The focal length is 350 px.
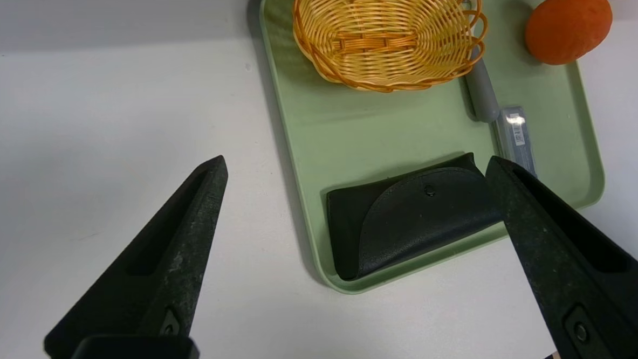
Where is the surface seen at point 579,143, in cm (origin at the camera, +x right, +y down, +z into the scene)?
(31.5, -4.4, 41.0)

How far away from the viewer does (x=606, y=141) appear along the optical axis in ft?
1.405

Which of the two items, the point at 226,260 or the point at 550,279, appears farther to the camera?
the point at 226,260

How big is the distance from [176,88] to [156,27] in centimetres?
4.9

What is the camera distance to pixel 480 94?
344 mm

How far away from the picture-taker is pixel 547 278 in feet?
0.288

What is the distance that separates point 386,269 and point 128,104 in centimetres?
24.2

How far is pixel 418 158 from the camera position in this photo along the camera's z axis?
327 millimetres

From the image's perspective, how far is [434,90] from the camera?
1.124ft

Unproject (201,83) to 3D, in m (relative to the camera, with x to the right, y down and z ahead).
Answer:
(-0.091, -0.074, 0.270)

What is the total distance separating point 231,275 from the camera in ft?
0.869

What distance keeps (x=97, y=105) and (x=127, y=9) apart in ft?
0.248

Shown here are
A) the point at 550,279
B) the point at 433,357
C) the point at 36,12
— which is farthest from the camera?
the point at 433,357

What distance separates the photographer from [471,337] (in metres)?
0.333

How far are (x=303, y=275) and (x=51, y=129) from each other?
0.680 feet

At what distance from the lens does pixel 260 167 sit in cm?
27.9

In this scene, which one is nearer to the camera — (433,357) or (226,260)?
(226,260)

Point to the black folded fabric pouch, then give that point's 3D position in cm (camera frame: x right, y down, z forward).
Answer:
[409,215], at (7.3, 2.9, 27.7)
